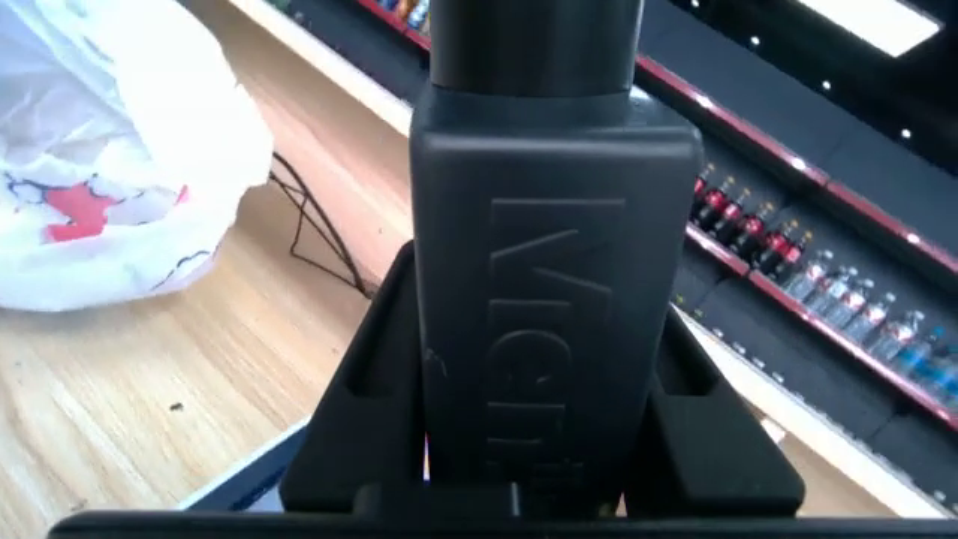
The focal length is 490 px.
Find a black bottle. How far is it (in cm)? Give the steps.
Pixel: (554, 174)
Opposite edges: (416, 258), (677, 258)
Size in the image = 677 - 416 = 261 px
True size: about 3.2 cm
Depth = focal length * true size / size in the image = 490 * 3.2 / 261 = 6.0 cm
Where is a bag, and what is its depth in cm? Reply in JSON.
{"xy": [138, 141], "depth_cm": 36.5}
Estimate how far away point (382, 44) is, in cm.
190.2
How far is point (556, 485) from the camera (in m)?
0.08
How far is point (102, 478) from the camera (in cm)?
20.1
